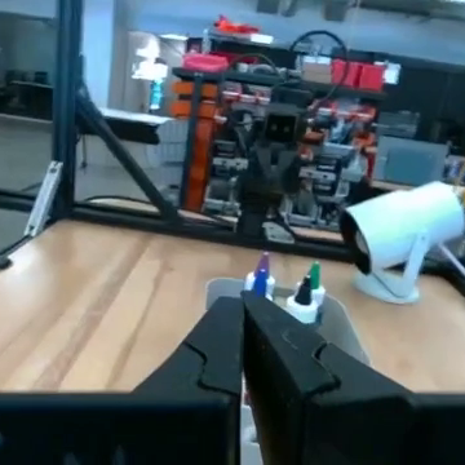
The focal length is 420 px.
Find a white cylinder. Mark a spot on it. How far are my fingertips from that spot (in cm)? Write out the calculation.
Where the fingertips would meet: pixel (240, 305), depth ≈ 10.9 cm
White cylinder: pixel (385, 221), depth ≈ 59.9 cm
Forward = object depth - fingertip depth = 59.9 - 10.9 = 49.0 cm
Right of the fingertips ≈ 25.5 cm
Down from the fingertips ≈ -3.7 cm
Straight-line distance = √(forward² + right² + down²) = √(49.0² + 25.5² + (-3.7)²) = 55.4 cm
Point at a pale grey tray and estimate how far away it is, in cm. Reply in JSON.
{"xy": [333, 324], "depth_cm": 41.7}
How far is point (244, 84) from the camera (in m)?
2.349
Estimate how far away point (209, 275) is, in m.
0.641
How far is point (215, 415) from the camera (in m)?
0.035
